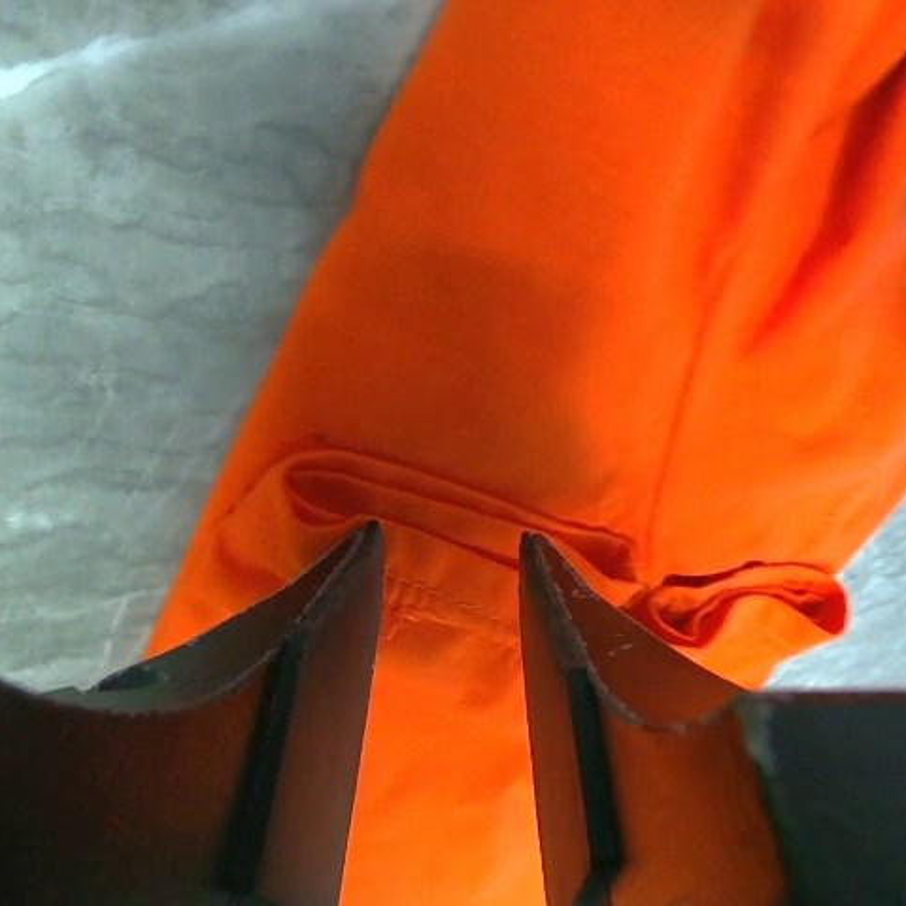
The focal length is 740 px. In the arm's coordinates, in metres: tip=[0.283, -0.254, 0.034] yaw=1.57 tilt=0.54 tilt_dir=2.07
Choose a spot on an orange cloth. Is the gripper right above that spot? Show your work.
Orange cloth: at (676, 274)
Spot straight below the gripper: (433, 522)
Offset right in the picture ≈ 0.052 m
Offset up in the picture ≈ 0.046 m
Picture right, in the arm's axes = (cos(yaw), sin(yaw)) = (cos(1.57), sin(1.57)) = (0.001, 1.000)
Picture up, in the arm's axes = (-sin(yaw), cos(yaw)) = (-1.000, 0.001)
Move = offset right × picture right + offset up × picture up = 0.052 × (0.001, 1.000) + 0.046 × (-1.000, 0.001) = (-0.046, 0.052) m
Goal = tip + move = (0.283, -0.254) + (-0.046, 0.052) = (0.237, -0.202) m
Distance to move = √((-0.046)² + 0.052²) = 0.069 m
Lined up (within 0.02 m)? 0.069 ≥ 0.02, so no
